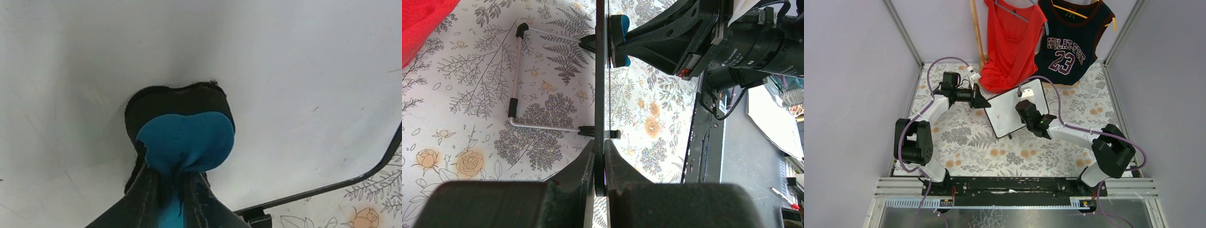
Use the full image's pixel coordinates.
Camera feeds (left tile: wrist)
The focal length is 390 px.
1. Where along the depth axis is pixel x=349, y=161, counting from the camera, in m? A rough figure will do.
approximately 0.21 m
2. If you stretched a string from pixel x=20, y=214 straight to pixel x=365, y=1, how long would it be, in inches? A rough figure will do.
approximately 6 in
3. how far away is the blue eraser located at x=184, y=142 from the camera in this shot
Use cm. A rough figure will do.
approximately 13 cm
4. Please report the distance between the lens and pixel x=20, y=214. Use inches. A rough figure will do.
approximately 7 in
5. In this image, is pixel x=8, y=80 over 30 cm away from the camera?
no
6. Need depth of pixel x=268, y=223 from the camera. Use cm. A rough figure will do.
approximately 22 cm
